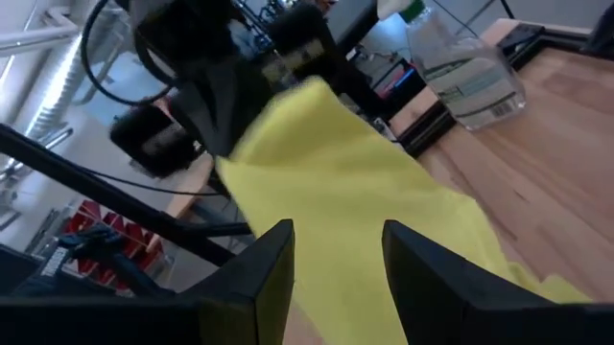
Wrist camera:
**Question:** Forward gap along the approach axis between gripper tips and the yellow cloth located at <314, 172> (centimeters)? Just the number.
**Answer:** 7.6

